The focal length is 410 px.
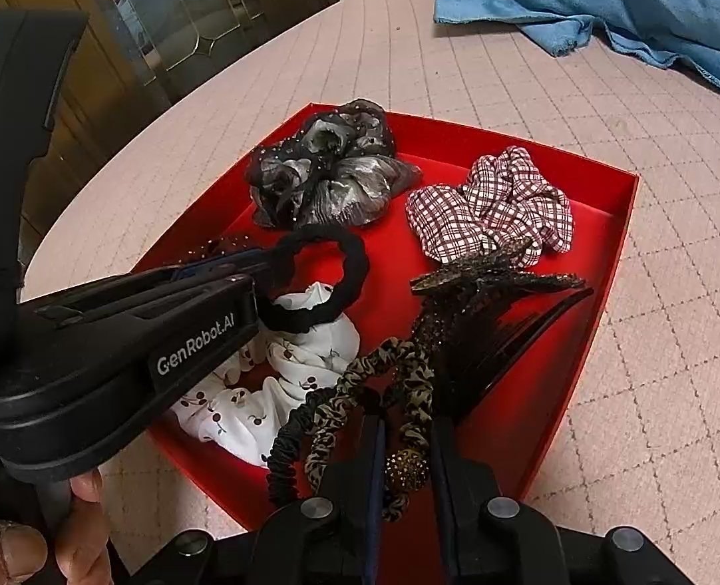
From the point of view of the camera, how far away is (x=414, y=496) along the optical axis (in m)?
0.14

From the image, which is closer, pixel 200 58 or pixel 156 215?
pixel 156 215

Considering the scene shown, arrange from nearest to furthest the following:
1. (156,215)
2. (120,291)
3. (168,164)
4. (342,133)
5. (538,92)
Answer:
(120,291), (342,133), (538,92), (156,215), (168,164)

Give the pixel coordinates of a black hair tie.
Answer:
(341, 275)

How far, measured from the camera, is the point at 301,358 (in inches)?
6.34

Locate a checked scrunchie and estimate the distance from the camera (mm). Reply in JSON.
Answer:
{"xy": [494, 208], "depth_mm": 183}

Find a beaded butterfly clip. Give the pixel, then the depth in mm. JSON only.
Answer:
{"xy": [488, 275], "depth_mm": 142}

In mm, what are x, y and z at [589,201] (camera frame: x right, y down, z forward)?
(130, -55, 205)

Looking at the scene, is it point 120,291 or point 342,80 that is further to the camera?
point 342,80

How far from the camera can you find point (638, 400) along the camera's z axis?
0.472 feet

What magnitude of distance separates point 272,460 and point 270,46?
614 millimetres

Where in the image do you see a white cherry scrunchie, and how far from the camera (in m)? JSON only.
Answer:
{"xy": [287, 368], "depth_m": 0.160}

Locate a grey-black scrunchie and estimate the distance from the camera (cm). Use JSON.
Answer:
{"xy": [321, 174], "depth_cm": 21.9}

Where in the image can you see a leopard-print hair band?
[382,382]

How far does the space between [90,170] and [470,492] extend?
960mm

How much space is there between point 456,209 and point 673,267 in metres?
0.13

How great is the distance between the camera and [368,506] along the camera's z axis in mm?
80

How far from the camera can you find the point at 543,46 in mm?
340

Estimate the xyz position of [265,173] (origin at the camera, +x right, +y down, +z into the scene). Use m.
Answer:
(-0.053, -0.066, 0.217)

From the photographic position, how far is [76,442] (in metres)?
0.06

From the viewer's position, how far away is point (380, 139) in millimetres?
233

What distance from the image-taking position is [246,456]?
15.0 cm
